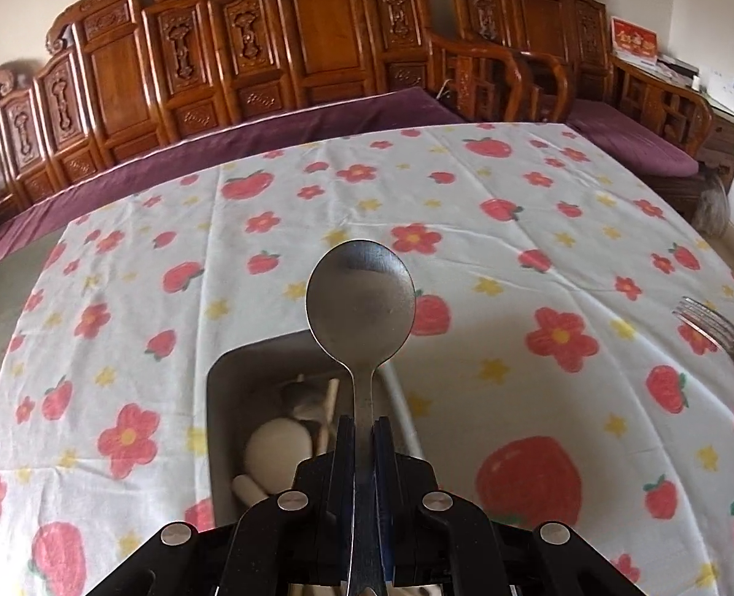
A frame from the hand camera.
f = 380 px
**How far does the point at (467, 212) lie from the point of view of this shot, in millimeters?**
It's roughly 431 mm from the lens.

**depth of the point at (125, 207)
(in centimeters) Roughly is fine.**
Estimated at 54 cm.

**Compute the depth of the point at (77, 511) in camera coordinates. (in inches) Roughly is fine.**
Estimated at 8 in.

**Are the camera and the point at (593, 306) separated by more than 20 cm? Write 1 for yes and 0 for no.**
1

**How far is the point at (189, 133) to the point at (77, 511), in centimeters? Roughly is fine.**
It comes to 118 cm.

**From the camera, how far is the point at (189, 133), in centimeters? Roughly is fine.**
Estimated at 108 cm.

